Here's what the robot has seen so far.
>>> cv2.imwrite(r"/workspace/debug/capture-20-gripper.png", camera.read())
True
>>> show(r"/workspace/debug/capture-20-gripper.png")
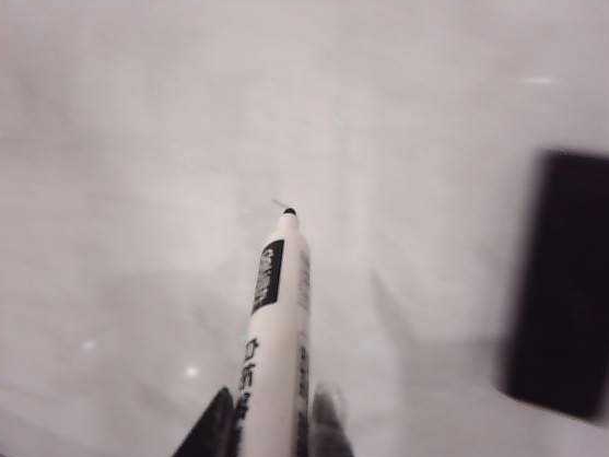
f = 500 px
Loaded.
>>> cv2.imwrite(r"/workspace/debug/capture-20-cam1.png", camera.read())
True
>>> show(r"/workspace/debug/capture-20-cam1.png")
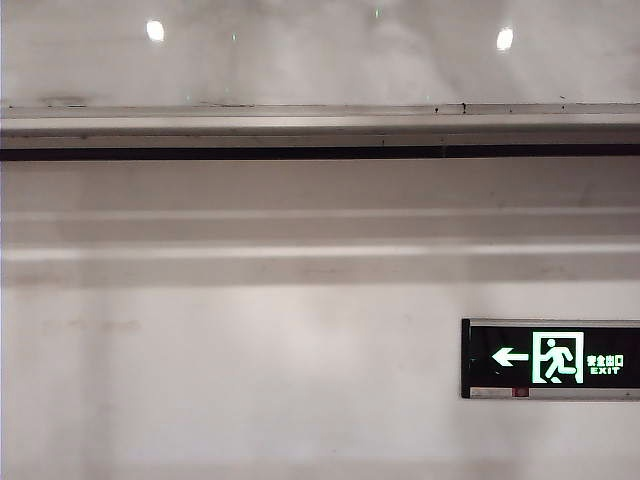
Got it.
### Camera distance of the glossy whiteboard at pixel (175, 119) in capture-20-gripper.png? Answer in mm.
Depth: 327 mm.

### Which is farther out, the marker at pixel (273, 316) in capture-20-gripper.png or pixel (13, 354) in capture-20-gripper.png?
Pixel (13, 354) in capture-20-gripper.png, by depth.

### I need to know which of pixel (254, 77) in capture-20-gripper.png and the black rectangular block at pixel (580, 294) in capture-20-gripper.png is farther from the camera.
Pixel (254, 77) in capture-20-gripper.png, by depth.

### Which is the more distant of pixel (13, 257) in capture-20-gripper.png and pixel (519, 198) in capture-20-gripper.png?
I think pixel (13, 257) in capture-20-gripper.png.

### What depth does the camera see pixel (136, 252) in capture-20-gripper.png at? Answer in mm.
Looks like 369 mm.

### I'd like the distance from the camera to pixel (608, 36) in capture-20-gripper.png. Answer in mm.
It's roughly 222 mm from the lens.

